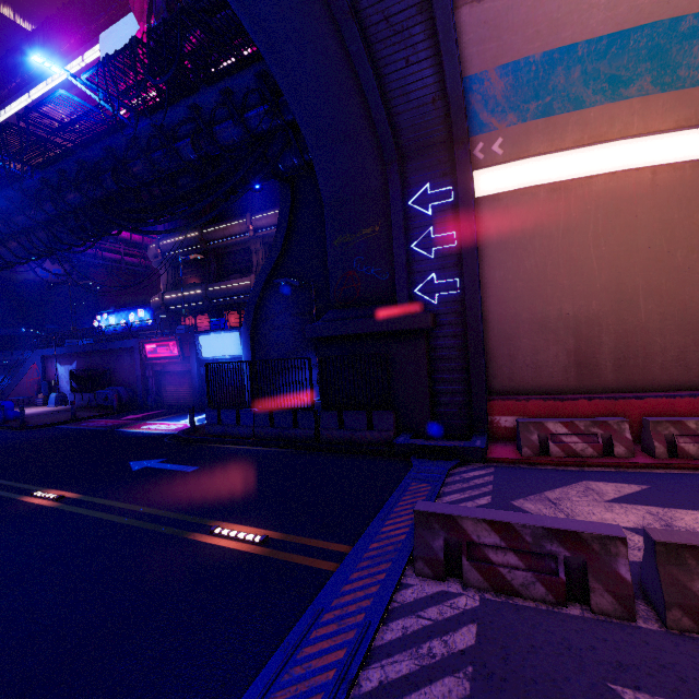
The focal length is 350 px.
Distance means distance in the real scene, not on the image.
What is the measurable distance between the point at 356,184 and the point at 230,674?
12400 mm

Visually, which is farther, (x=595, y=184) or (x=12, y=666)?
(x=595, y=184)

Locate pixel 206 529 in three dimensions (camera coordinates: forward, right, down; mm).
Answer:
(6594, -2689, 3390)

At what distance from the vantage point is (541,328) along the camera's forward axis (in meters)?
10.6

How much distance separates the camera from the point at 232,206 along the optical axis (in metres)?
28.6

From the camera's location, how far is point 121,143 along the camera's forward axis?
14461 mm

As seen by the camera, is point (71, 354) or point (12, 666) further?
point (71, 354)

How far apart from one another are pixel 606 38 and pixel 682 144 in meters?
3.81

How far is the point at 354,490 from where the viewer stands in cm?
789

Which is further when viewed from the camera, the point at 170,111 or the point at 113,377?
the point at 113,377

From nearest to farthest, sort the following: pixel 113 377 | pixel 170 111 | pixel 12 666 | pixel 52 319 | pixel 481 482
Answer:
1. pixel 12 666
2. pixel 481 482
3. pixel 170 111
4. pixel 113 377
5. pixel 52 319

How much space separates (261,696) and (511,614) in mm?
2840

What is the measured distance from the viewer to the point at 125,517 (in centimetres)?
735

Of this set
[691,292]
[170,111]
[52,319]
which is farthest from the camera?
[52,319]

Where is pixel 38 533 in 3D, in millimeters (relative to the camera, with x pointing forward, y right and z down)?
(6879, -6116, 3622)

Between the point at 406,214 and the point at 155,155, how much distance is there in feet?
37.0

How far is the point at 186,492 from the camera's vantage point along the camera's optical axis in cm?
850

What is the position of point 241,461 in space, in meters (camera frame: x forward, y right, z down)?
(10.65, -3.28, 3.41)

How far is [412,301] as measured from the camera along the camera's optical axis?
11375 mm

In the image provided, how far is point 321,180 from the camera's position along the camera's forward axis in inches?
486

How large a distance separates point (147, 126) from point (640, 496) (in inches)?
743

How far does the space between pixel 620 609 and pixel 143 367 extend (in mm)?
26822

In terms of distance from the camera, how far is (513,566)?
4402mm
